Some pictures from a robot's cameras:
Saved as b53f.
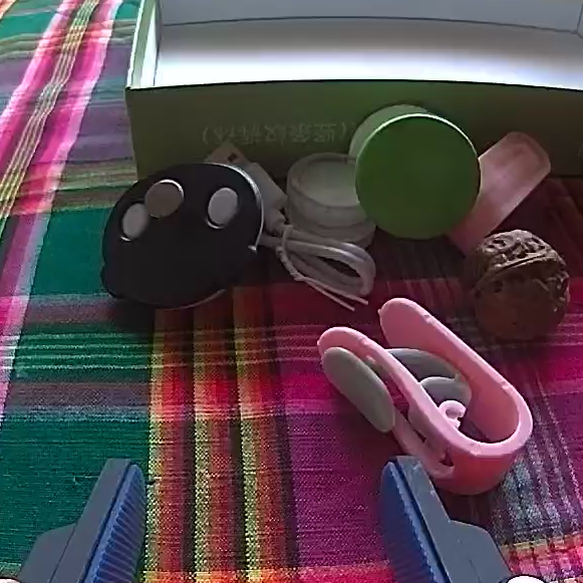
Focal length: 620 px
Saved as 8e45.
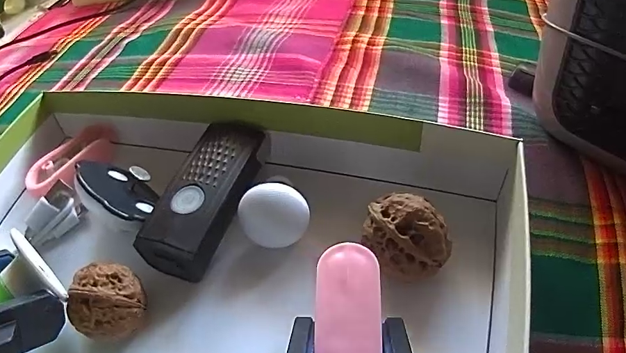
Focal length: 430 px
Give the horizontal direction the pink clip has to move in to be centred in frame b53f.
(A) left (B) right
A
